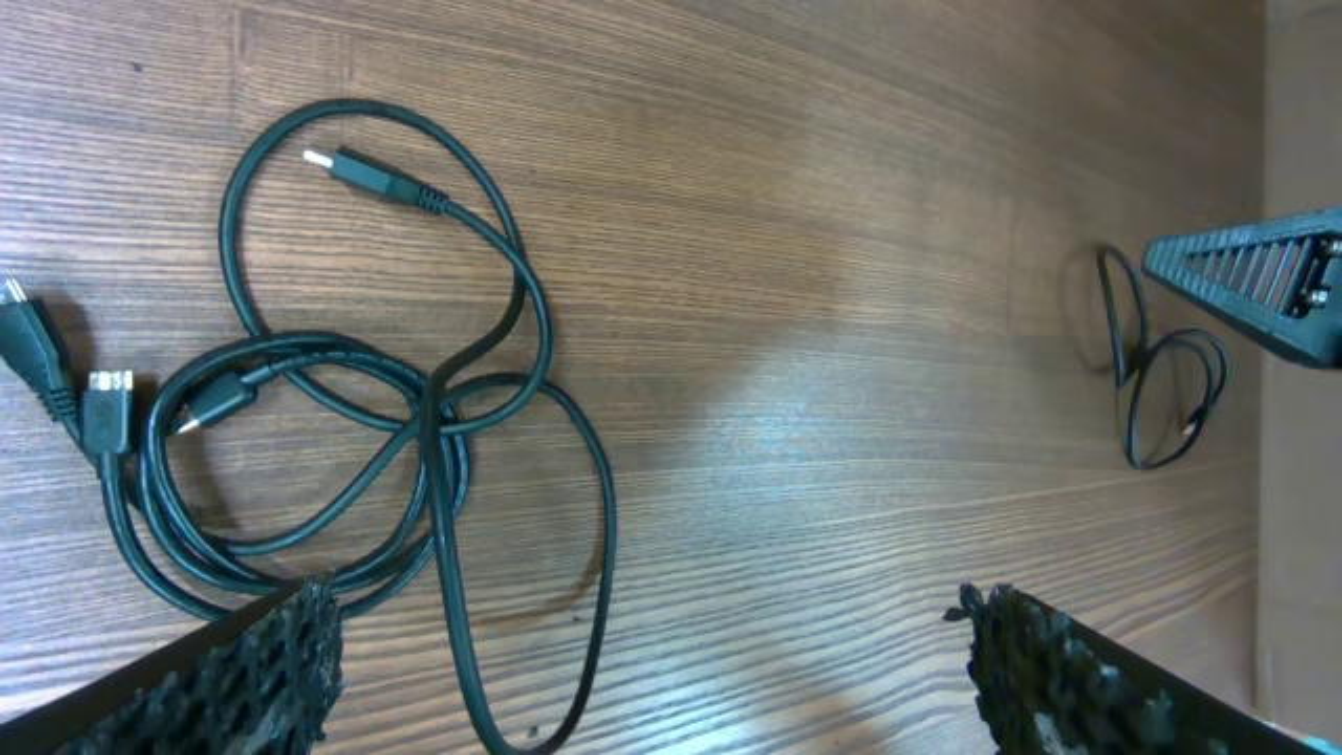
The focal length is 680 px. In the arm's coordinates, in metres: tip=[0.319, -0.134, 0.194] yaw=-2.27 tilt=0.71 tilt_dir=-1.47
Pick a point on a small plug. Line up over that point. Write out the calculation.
Small plug: pixel (110, 397)
Going straight down, the gripper lands at: (404, 473)
Offset right in the image ≈ -0.093 m
Offset up in the image ≈ 0.029 m
Image right, in the arm's axes = (cos(yaw), sin(yaw)) = (cos(-2.27), sin(-2.27)) = (-0.644, -0.765)
Image up, in the arm's axes = (-sin(yaw), cos(yaw)) = (0.765, -0.644)
Move = offset right * image right + offset up * image up = -0.093 * (-0.644, -0.765) + 0.029 * (0.765, -0.644) = (0.082, 0.052) m
New position = tip + move = (0.319, -0.134) + (0.082, 0.052) = (0.401, -0.082) m
Distance to move = sqrt(0.082^2 + 0.052^2) = 0.097 m
Lined up to begin with (within 0.02 m)? 0.097 >= 0.02, so no
